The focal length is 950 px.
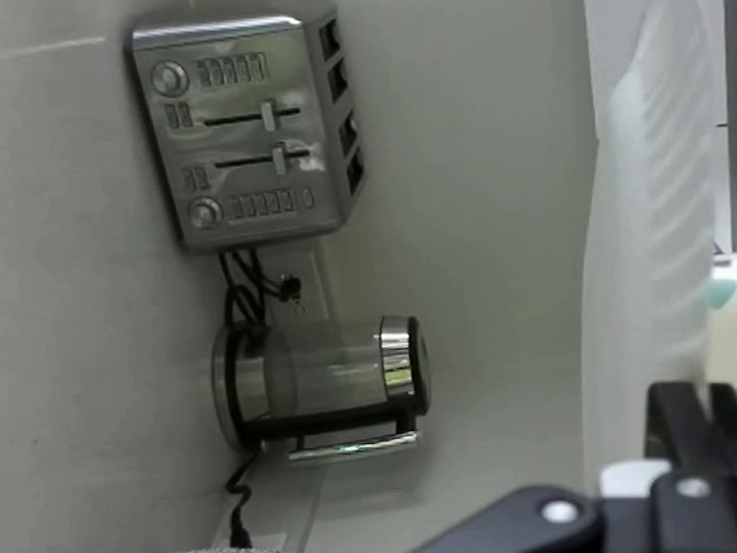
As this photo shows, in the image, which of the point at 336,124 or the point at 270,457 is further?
the point at 270,457

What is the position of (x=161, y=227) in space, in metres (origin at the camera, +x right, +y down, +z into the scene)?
(-0.222, -0.052, 1.090)

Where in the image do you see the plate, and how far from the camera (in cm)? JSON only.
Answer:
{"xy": [648, 189], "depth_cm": 17.8}

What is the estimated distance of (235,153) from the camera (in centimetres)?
107.2

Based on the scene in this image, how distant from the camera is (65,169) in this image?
2.940 feet

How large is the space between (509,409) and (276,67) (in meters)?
0.564

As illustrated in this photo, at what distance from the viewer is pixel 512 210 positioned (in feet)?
4.439

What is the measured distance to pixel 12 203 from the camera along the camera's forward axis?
800mm

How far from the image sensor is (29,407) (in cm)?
77.5

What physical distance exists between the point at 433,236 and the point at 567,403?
0.309 m

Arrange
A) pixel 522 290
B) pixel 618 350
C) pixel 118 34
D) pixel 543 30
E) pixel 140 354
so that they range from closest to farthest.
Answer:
pixel 618 350 < pixel 140 354 < pixel 118 34 < pixel 543 30 < pixel 522 290

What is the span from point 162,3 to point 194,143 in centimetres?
22.3

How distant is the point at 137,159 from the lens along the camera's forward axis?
105.4cm

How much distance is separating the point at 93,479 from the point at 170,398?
19.7cm

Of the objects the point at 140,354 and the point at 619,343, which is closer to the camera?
the point at 619,343

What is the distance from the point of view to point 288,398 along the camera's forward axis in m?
1.173

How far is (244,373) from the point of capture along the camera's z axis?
3.886 ft

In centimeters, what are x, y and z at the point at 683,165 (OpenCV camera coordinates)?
(5.9, -2.1, 17.3)
